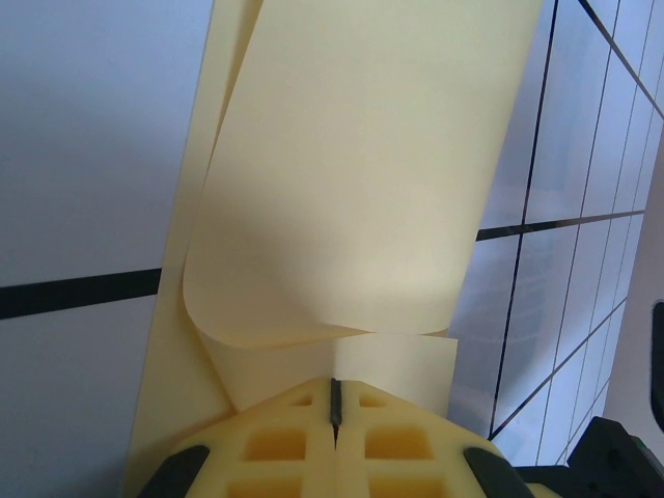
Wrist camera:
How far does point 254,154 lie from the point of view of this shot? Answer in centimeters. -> Maybe 7.1 cm.
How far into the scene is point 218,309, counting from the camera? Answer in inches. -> Approximately 2.8 in.
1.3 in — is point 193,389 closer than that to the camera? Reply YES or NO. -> NO
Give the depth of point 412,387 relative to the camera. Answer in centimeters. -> 12.7 cm.
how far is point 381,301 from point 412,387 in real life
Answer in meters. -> It's about 0.038 m.
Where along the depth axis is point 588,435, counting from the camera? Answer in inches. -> Approximately 5.6 in.
